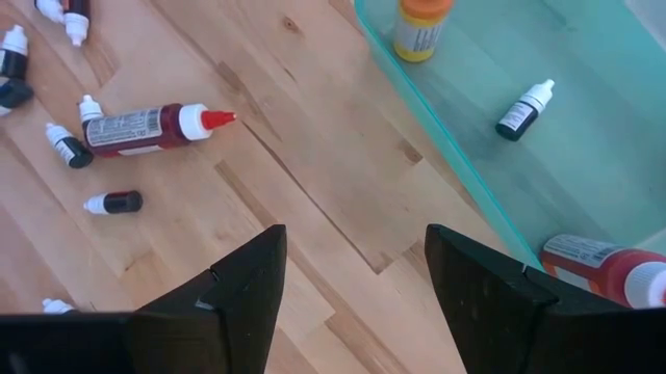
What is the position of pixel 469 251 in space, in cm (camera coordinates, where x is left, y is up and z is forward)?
(-3.5, -1.7, 8.6)

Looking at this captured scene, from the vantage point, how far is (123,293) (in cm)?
29.5

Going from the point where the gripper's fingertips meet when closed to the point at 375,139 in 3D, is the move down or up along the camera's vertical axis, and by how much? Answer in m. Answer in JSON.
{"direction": "up", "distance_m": 0.056}

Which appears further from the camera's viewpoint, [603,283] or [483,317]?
[603,283]

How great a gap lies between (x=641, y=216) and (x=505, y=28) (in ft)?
0.554

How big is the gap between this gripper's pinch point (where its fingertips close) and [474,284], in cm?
3.7

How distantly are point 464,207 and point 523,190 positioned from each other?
0.045 meters

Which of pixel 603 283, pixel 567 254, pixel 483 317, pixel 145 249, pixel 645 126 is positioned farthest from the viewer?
pixel 145 249

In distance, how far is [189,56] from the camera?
294 mm

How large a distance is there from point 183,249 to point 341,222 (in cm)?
13.8

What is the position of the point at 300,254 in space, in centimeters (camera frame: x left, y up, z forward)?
(2.6, -5.5, 27.4)

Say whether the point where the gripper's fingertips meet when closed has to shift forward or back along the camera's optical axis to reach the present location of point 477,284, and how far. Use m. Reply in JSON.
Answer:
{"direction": "back", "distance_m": 0.028}

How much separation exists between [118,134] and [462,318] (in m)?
0.280

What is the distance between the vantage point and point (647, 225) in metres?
0.238

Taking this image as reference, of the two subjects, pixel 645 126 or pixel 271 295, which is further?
pixel 645 126

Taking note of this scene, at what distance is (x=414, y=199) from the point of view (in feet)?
0.861

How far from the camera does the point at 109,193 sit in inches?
11.24

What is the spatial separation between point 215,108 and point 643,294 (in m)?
0.300

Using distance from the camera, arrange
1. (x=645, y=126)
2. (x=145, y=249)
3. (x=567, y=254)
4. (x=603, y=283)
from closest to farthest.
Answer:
1. (x=603, y=283)
2. (x=567, y=254)
3. (x=645, y=126)
4. (x=145, y=249)

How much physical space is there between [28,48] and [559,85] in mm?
467

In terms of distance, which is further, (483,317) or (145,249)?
(145,249)

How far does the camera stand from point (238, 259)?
80 mm

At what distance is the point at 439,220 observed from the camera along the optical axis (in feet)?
0.850

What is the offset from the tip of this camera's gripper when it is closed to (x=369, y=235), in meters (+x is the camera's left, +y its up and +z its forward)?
(-0.019, -0.020, 0.157)

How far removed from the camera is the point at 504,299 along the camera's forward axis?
7.0cm

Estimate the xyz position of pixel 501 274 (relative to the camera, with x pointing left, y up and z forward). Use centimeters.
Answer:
(-3.7, -1.9, 7.3)

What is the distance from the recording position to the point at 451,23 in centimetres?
26.3
